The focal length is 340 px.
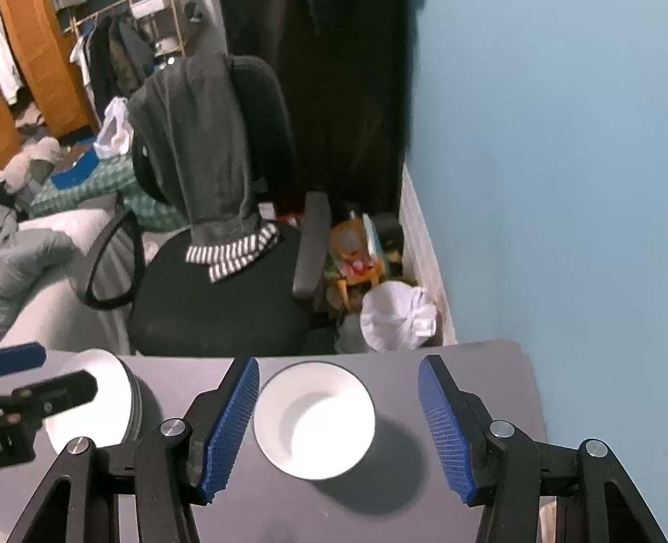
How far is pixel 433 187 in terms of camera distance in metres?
0.74

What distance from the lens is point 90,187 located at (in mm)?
1282

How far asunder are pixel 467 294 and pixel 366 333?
292 mm

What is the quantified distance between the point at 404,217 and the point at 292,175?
0.51 metres

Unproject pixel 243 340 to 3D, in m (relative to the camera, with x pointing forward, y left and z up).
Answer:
(0.659, 0.181, -0.138)

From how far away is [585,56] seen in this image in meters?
0.18

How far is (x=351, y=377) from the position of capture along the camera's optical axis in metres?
0.30

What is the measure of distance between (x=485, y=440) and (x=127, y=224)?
0.89 m

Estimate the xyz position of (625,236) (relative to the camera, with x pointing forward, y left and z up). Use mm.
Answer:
(190, -224, 29)

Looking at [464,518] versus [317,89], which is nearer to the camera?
[464,518]

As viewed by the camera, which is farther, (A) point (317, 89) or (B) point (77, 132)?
(B) point (77, 132)

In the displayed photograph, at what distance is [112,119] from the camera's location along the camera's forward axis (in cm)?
138.1

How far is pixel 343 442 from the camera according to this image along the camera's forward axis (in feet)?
1.08

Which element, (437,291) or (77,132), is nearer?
(437,291)

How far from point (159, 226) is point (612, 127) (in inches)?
65.12

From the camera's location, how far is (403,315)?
2.515 feet

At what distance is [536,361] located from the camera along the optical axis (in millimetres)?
351

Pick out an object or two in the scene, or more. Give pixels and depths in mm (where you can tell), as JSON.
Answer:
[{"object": "bowls", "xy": [315, 428], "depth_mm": 337}, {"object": "plates", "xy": [100, 406], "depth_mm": 359}, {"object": "wooden wardrobe", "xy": [11, 74]}]
